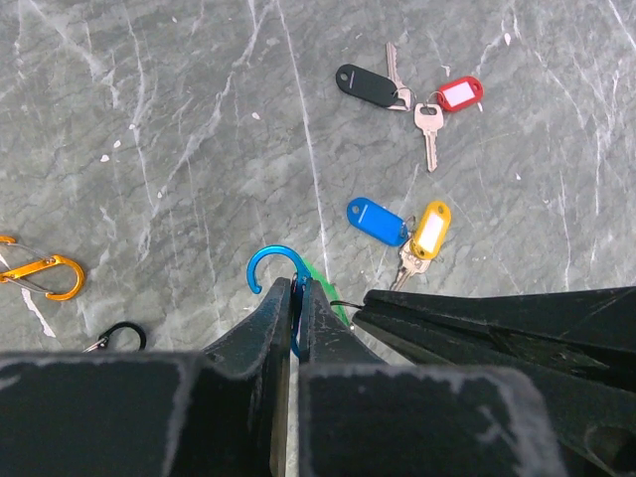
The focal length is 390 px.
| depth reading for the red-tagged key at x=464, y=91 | 30.9cm |
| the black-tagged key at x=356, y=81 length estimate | 4.8cm |
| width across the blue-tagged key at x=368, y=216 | 2.1cm |
